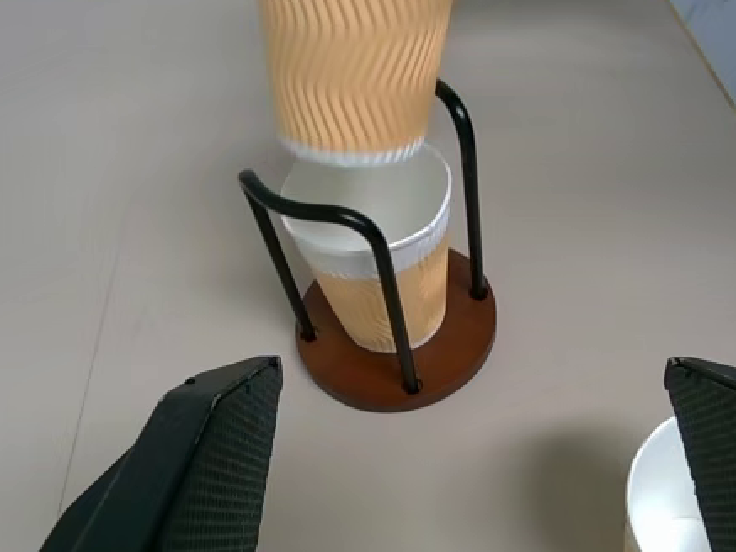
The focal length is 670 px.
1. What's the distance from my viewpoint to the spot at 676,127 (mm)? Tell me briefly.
The estimated depth of the spot at 676,127 from the camera is 407 millimetres.
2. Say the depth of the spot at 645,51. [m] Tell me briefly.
Relative to the camera, the spot at 645,51 sits at a depth of 0.457 metres.
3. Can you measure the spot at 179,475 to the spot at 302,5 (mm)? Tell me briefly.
The spot at 179,475 and the spot at 302,5 are 156 millimetres apart.
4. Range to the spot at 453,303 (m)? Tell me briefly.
The spot at 453,303 appears at a camera distance of 0.341 metres.
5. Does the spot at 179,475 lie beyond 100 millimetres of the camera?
no
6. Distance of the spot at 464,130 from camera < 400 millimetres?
yes
